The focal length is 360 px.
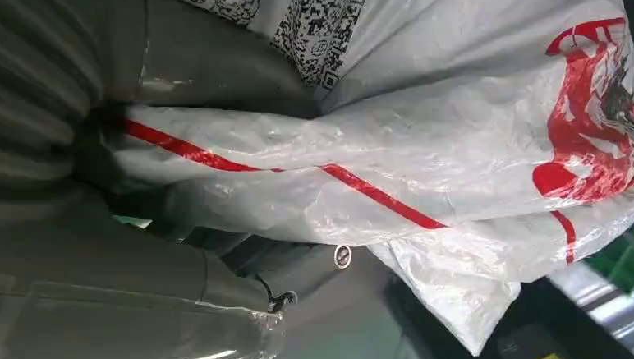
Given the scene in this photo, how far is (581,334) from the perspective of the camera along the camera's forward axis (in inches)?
11.37

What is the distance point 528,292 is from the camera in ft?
1.064

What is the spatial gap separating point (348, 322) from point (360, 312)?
0.061 ft

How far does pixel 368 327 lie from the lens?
408 millimetres

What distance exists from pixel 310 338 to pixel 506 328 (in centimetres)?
19.0

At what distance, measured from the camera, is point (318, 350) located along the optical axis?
40.8 centimetres

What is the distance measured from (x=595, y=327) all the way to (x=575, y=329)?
0.017 meters

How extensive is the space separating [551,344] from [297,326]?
220mm

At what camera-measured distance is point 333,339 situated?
1.308 feet

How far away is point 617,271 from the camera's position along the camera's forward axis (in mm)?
423

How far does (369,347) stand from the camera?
45.3cm

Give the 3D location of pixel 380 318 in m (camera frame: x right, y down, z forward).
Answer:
(0.073, 0.159, 0.404)

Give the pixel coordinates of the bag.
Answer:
[464,147]

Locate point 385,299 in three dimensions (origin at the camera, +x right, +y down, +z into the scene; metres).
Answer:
(0.071, 0.124, 0.365)

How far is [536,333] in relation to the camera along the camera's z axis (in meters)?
0.296
